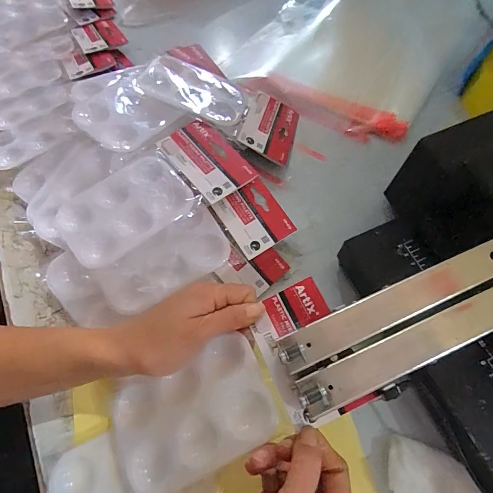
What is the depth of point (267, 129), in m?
0.399
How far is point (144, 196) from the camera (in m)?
0.327
